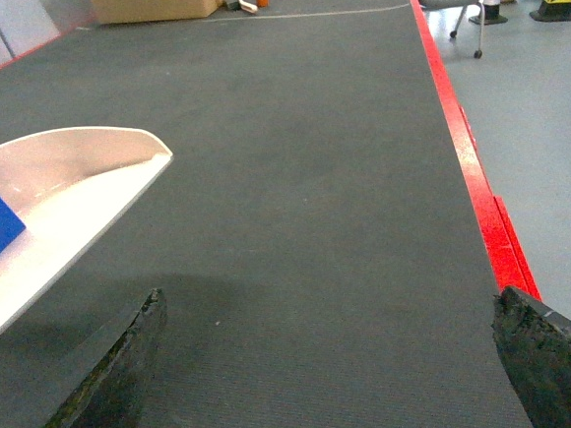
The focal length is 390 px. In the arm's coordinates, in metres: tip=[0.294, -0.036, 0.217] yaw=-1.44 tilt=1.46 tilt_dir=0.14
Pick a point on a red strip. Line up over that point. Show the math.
Red strip: at (505, 261)
Spot straight below the gripper: below the image
Gap right in the image ≈ 0.203 m
Gap up in the image ≈ 0.243 m
Image right, in the arm's axes = (cos(yaw), sin(yaw)) = (cos(-1.44), sin(-1.44)) = (0.130, -0.991)
Image up, in the arm's axes = (-sin(yaw), cos(yaw)) = (0.991, 0.130)
Move = gap right × image right + gap up × image up = 0.203 × (0.130, -0.991) + 0.243 × (0.991, 0.130) = (0.267, -0.170) m
New position = tip + move = (0.294, -0.036) + (0.267, -0.170) = (0.561, -0.206) m
Length of the move = √(0.267² + (-0.170)²) = 0.317 m
Lined up before moving (within 0.02 m)? 0.317 ≥ 0.02, so no
